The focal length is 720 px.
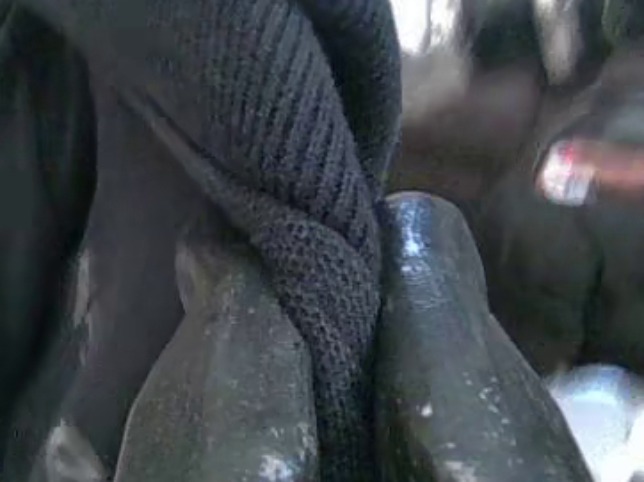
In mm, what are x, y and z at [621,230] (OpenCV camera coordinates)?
(385, -14, 952)

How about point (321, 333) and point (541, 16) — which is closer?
point (321, 333)

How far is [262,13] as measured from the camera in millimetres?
71

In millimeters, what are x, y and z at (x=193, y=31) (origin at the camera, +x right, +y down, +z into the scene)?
(-14, -23, 75)

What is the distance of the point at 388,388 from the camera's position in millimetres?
62

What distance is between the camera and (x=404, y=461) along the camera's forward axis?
0.06 metres

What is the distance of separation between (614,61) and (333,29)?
27.2cm

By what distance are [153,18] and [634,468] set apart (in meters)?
0.32

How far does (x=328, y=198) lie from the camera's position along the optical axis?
70 millimetres

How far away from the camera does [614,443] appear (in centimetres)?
33.6

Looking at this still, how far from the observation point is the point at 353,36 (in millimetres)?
76

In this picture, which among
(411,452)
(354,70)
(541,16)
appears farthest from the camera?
(541,16)

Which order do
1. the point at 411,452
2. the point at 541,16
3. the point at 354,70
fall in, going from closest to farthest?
the point at 411,452, the point at 354,70, the point at 541,16

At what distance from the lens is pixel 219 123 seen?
0.241 feet

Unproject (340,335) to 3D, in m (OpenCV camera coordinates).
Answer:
(0.002, 0.009, 0.067)

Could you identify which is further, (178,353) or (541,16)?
(541,16)

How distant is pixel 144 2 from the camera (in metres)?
0.08

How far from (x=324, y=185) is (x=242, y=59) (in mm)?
16

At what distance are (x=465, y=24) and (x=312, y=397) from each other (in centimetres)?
29.8

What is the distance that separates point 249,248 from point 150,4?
31 mm

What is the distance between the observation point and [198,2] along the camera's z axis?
75 millimetres

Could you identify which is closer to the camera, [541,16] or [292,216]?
[292,216]
